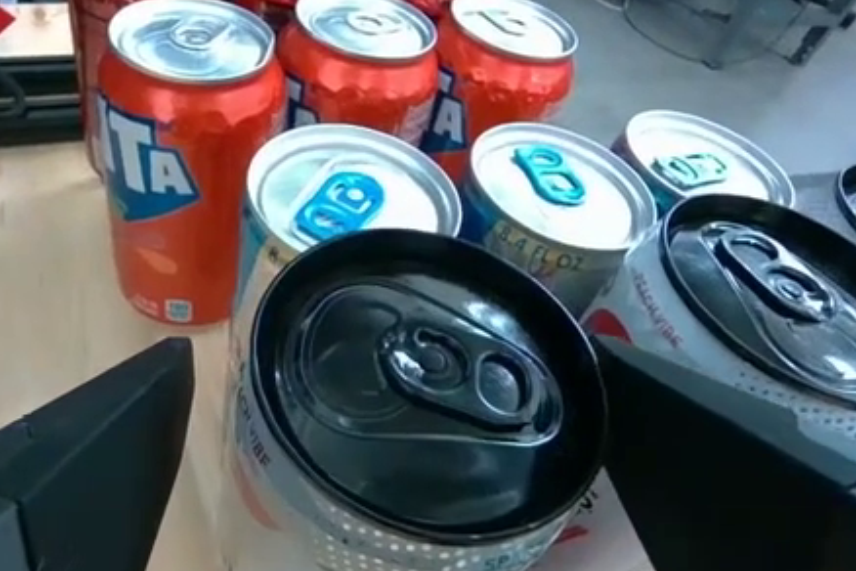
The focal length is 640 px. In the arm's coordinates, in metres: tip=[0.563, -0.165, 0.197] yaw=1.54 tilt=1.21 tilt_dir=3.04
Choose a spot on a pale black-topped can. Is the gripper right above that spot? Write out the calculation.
Pale black-topped can: pixel (425, 374)
Going straight down, the gripper lands at: (399, 366)
Offset right in the picture ~ 0.000 m
Offset up in the picture ~ -0.009 m
Picture right, in the arm's axes = (cos(yaw), sin(yaw)) = (cos(1.54), sin(1.54)) = (0.031, 1.000)
Picture up, in the arm's axes = (-sin(yaw), cos(yaw)) = (-1.000, 0.031)
Move = offset right * picture right + offset up * picture up = 0.000 * (0.031, 1.000) + (-0.009) * (-1.000, 0.031) = (0.009, 0.000) m
Target = tip + move = (0.563, -0.165) + (0.009, 0.000) = (0.572, -0.165) m
Distance to move = sqrt(0.009**2 + 0.000**2) = 0.009 m
Lined up (within 0.02 m)? 0.009 < 0.02, so yes
